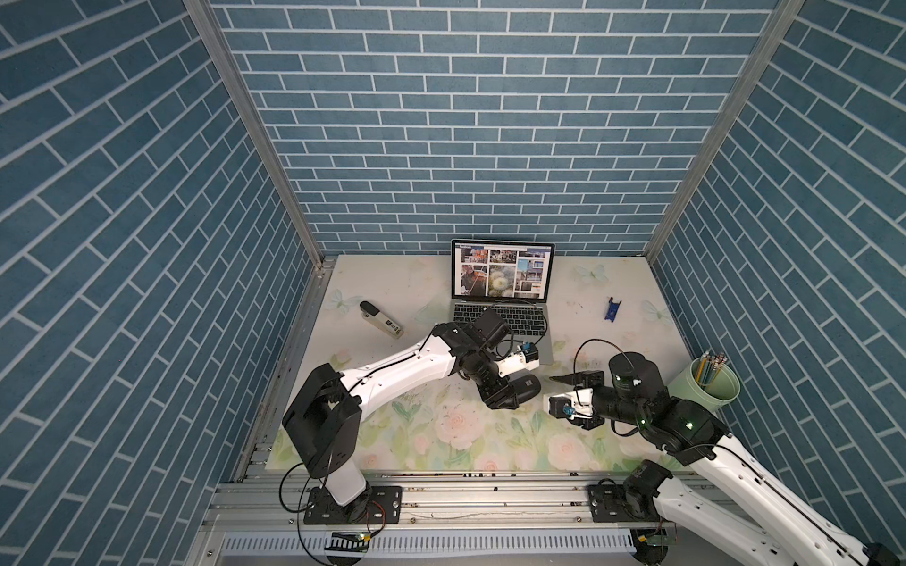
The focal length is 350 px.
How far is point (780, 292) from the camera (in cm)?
74.3
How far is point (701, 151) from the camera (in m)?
0.952
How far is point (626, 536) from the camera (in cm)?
72.2
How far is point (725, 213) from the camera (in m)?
0.902
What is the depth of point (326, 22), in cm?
74.1
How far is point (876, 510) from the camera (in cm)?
57.5
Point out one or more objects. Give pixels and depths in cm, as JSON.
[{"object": "aluminium base rail", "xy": [432, 501], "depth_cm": 77.0}, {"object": "blue plastic clip", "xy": [613, 306], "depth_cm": 108.3}, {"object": "silver open laptop", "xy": [516, 275], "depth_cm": 104.8}, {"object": "grey black handheld remote", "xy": [369, 312], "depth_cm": 102.6}, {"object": "coloured pencils bundle", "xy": [710, 364], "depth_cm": 78.2}]
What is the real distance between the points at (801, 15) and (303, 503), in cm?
145.1
